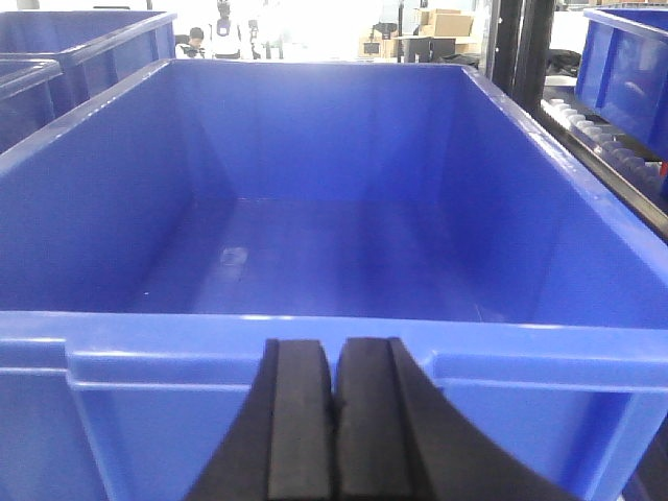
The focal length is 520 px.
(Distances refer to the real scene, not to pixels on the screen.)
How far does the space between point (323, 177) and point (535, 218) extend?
32.2cm

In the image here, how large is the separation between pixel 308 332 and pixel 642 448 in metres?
0.146

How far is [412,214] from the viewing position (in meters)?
0.608

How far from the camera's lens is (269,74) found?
22.57 inches

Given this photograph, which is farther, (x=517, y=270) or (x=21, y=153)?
(x=517, y=270)

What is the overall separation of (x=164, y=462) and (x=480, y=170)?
1.204ft

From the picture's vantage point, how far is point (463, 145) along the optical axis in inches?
21.13

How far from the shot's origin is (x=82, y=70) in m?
0.639

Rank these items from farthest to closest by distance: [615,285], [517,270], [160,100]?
[160,100] > [517,270] > [615,285]

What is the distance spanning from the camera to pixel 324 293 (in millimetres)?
471

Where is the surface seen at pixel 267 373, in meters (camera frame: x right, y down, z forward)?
(-0.012, 0.026, 0.097)

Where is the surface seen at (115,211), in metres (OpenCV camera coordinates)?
(-0.178, -0.019, 0.426)

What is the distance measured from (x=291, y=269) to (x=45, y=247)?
226mm

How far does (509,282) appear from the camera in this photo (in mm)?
384

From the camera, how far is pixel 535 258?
0.342m

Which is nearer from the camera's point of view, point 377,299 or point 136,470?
point 136,470

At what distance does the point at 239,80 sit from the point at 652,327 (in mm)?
476

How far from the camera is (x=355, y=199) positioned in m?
0.637

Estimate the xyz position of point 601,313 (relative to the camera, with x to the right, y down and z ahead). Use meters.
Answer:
(0.133, 0.039, 0.259)

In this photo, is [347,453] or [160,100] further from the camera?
[160,100]

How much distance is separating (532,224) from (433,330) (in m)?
0.198

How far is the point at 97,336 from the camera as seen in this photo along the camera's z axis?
17.2 centimetres

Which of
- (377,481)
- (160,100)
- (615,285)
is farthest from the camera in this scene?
(160,100)
